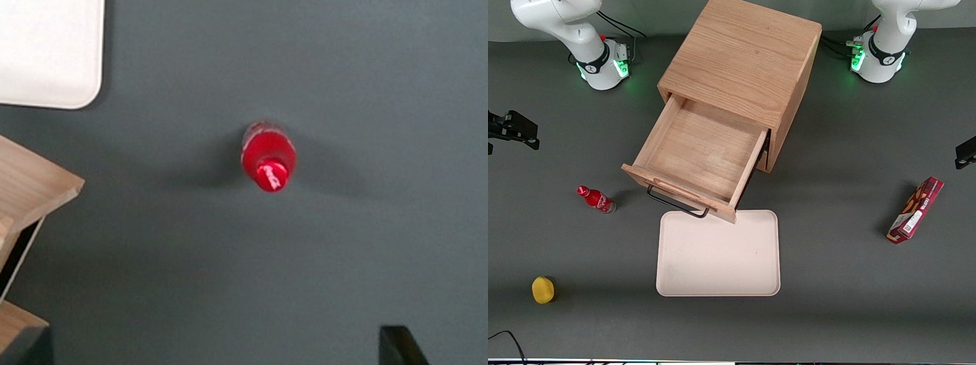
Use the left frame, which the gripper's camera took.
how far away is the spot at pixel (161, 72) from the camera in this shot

Approx. 62.2 cm

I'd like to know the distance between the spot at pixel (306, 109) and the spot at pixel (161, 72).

Approx. 17.1 cm

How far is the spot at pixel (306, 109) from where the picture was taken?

Approx. 63.1 cm

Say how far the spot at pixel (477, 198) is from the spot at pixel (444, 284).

Approx. 11.3 cm

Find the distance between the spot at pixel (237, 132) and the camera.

Approx. 63.8 cm

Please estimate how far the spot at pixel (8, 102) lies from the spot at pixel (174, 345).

Approx. 35.5 cm

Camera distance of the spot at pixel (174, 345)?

Approx. 70.2 cm

